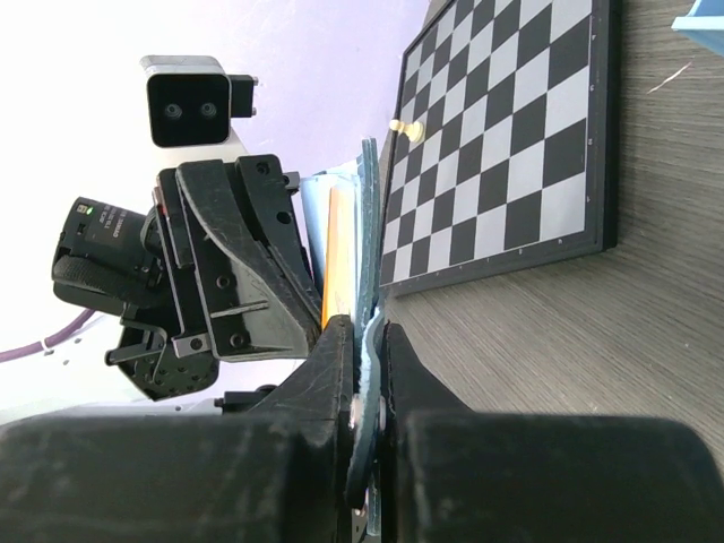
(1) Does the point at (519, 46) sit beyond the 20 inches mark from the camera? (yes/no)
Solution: no
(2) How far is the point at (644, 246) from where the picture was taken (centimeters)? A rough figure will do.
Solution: 25 centimeters.
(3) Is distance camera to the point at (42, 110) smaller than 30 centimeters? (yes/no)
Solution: no
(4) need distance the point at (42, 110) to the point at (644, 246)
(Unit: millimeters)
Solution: I get 681 millimeters.
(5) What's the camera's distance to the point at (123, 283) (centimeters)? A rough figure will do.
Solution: Approximately 31 centimeters.
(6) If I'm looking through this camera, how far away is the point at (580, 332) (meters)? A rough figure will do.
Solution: Its depth is about 0.28 meters.
